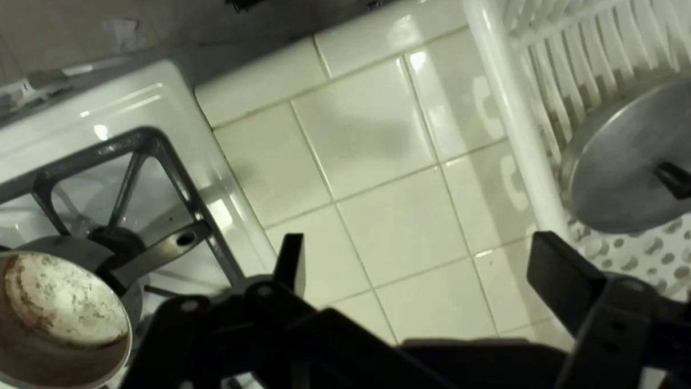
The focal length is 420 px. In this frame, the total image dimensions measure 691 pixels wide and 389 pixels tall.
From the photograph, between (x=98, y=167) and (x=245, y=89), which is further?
(x=98, y=167)

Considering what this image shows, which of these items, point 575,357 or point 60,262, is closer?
point 575,357

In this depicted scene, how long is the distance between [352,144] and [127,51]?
113.7cm

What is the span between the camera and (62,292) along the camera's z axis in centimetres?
44.0

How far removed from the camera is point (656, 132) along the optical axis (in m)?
0.339

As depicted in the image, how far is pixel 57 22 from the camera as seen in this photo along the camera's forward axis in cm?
123.2

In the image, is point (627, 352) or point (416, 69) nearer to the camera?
point (627, 352)

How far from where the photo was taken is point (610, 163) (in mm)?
355

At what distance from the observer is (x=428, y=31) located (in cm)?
37.2

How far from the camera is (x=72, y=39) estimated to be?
1248 millimetres

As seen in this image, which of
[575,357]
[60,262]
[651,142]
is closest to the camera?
[575,357]

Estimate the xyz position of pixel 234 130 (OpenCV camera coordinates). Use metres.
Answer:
(-0.108, -0.062, 0.406)

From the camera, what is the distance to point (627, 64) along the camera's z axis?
36.3 cm

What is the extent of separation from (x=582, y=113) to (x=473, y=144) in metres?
0.095

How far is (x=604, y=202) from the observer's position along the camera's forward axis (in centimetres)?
38.1

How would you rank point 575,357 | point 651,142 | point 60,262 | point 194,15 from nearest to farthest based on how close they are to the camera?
point 575,357 → point 651,142 → point 60,262 → point 194,15

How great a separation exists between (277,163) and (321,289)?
0.498 feet

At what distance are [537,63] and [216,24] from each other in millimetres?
1076

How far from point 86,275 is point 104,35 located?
1076mm

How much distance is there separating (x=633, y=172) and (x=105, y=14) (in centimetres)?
137.5

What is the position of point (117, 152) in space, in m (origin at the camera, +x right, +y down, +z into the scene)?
(-0.226, -0.041, 0.413)

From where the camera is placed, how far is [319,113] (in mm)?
399

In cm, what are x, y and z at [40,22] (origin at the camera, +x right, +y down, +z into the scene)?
(-90.0, -51.0, 123.3)
